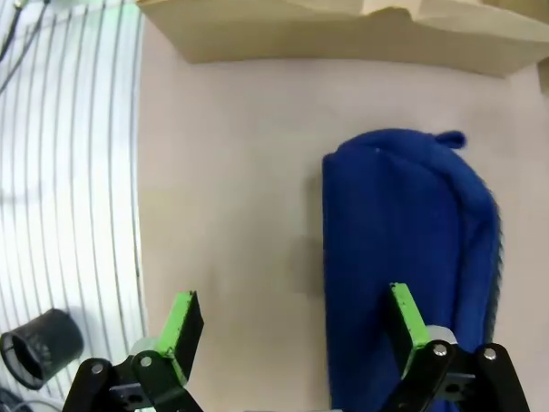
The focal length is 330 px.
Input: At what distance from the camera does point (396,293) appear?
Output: 12.6 cm
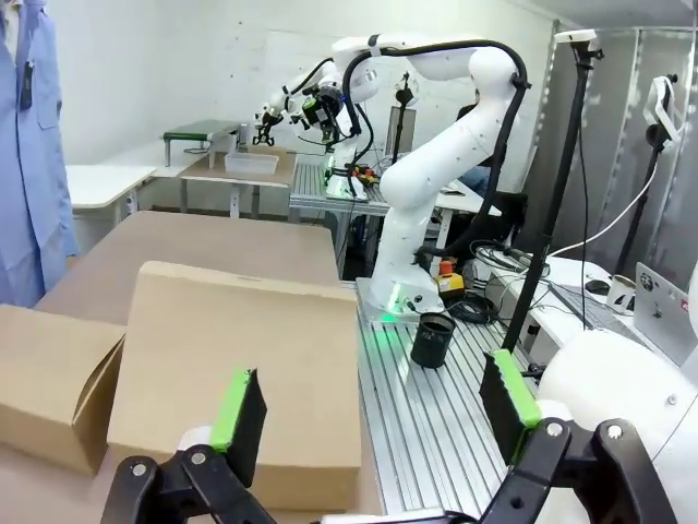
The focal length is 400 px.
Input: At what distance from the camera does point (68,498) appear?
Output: 29.0 cm
